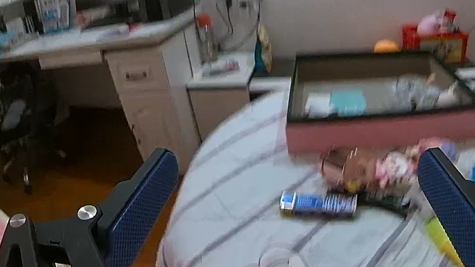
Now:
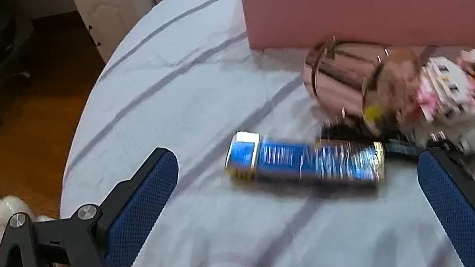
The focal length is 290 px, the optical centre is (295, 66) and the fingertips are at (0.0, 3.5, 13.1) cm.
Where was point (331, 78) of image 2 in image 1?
[330, 166]
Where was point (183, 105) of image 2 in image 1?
[252, 181]
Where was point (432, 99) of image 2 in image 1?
[385, 175]
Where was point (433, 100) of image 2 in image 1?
[386, 176]
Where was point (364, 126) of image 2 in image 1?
[347, 189]
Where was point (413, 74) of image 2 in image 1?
[375, 162]
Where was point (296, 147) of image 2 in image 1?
[314, 198]
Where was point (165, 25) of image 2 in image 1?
[235, 138]
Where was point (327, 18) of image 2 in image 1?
[331, 137]
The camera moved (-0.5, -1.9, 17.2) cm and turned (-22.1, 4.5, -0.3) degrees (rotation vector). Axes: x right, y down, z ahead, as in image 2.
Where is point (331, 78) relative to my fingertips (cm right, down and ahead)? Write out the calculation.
In image 1: (330, 166)
Lens distortion: too large to triangulate
Depth by eye ≈ 15.4 cm
Right of the camera = (x - centre x) × depth / focal length = (331 - 295) × 15.4 / 290 = 1.9 cm
Down from the camera = (y - centre y) × depth / focal length = (78 - 66) × 15.4 / 290 = 0.6 cm
Offset = (right, down, depth) - fingertips = (1.9, 0.6, 15.4) - (0.0, 3.5, 13.1) = (1.9, -2.9, 2.3) cm
Between the fingers? no
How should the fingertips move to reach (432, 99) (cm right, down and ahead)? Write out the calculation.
In image 1: (385, 175)
Lens distortion: significant, but it mostly cancels in the depth
Corrected for the turn = (385, 175) rotated by (22.1, -4.5, 0.3) degrees = (355, 58)
Parallax in x = 355 - 432 = -77 px
Pixels from centre = 355 - 295 = 60 px
Depth = (focal length × move right - pixels from centre × move ahead) / parallax = (290 × (-0.5) - 60 × 17.2) / (-77) = (-145 - 1032) / (-77) = -1177 / (-77) = 15.3 cm
Right of the camera ≈ 7.9 cm
Down from the camera ≈ 1.9 cm
Offset = (right, down, depth) - fingertips = (7.9, 1.9, 15.3) - (0.0, 3.5, 13.1) = (7.9, -1.6, 2.2) cm
Between the fingers? no
